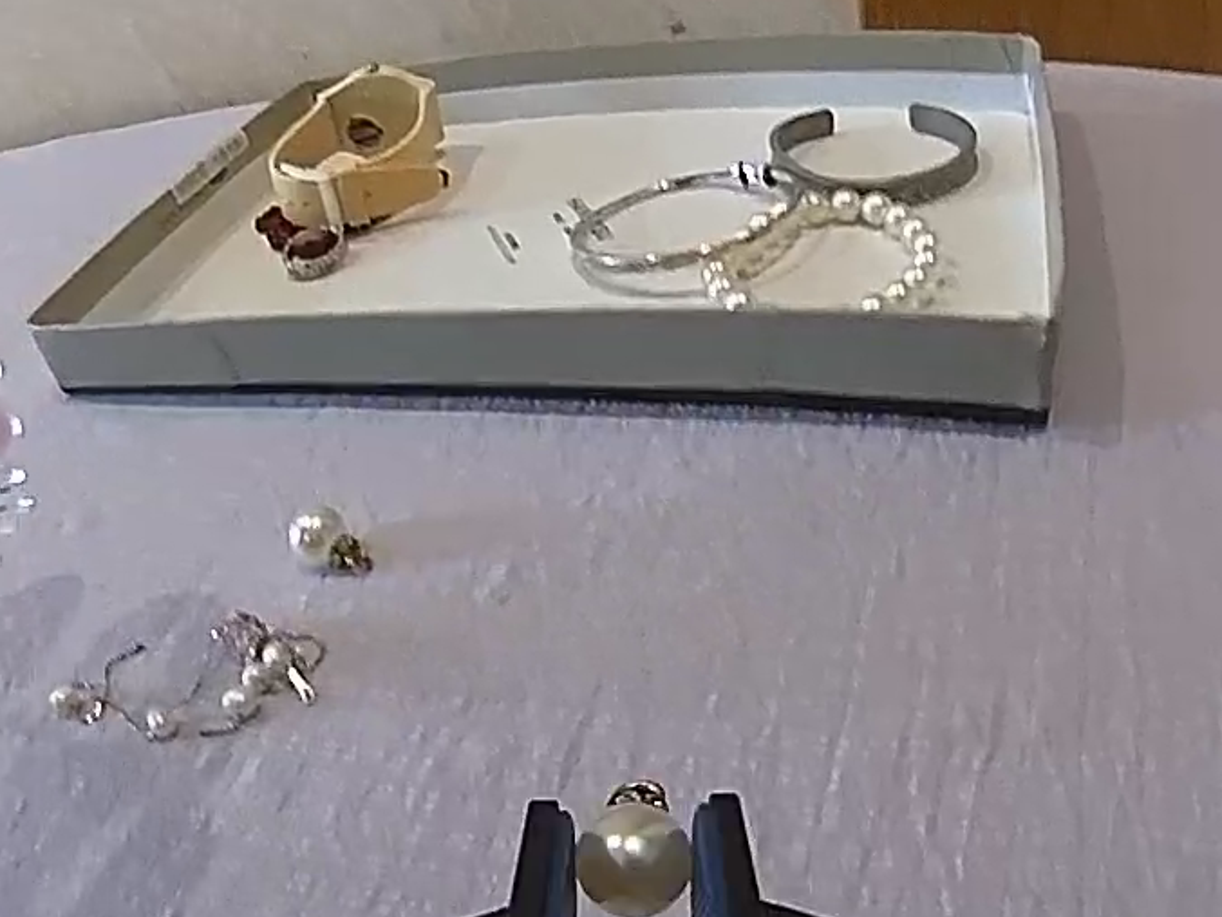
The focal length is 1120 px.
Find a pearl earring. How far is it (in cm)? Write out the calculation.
Position in the image: (631, 861)
Edges: (605, 805), (659, 912)
Size in the image = √((659 − 605)² + (912 − 805)²) = 120 px
Physical size ≈ 1.4 cm
Distance from the camera = focal length × physical size ÷ size in the image = 1120 × 1.4 ÷ 120 = 13.1 cm
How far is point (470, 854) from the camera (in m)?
0.185
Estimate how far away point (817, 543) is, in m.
0.224
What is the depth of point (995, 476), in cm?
22.8
